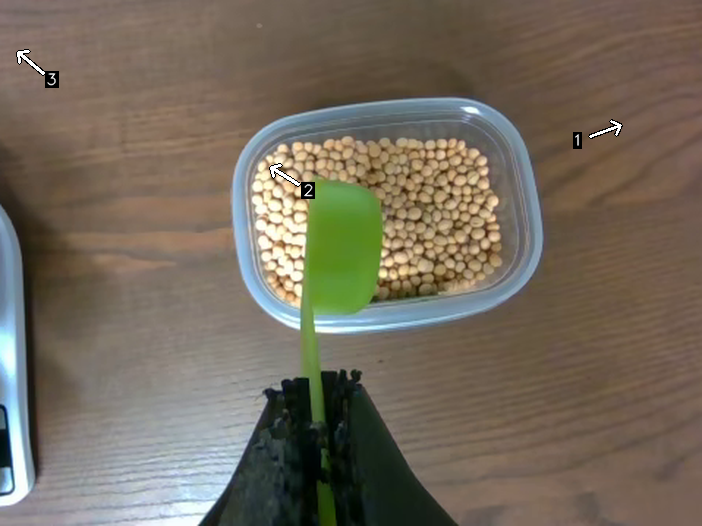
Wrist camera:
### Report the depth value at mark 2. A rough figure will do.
Somewhere near 0.26 meters.

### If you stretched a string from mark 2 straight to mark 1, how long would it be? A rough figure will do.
Roughly 0.26 meters.

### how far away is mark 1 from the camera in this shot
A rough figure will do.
Around 0.35 meters.

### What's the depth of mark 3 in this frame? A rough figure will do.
It's about 0.32 meters away.

